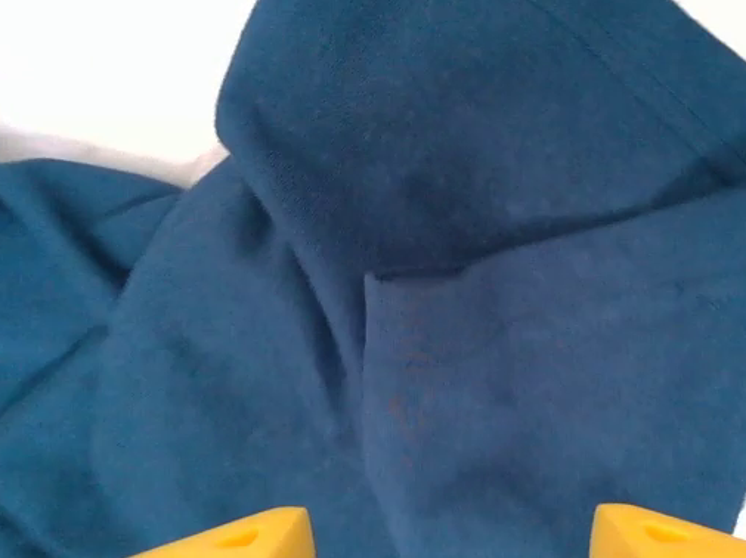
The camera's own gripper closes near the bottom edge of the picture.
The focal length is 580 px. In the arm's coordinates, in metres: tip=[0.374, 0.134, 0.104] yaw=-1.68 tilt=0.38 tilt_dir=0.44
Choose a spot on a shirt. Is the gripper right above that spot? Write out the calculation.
Shirt: at (494, 257)
Going straight down, the gripper lands at: (498, 412)
Gap right in the picture ≈ -0.003 m
Gap up in the picture ≈ 0.042 m
Picture right, in the arm's axes = (cos(yaw), sin(yaw)) = (cos(-1.68), sin(-1.68)) = (-0.109, -0.994)
Picture up, in the arm's axes = (-sin(yaw), cos(yaw)) = (0.994, -0.109)
Move = gap right × picture right + gap up × picture up = -0.003 × (-0.109, -0.994) + 0.042 × (0.994, -0.109) = (0.042, -0.002) m
New position = tip + move = (0.374, 0.134) + (0.042, -0.002) = (0.416, 0.132) m
Distance to move = √(0.042² + (-0.002)²) = 0.042 m
Lined up (within 0.02 m)? 0.042 ≥ 0.02, so no
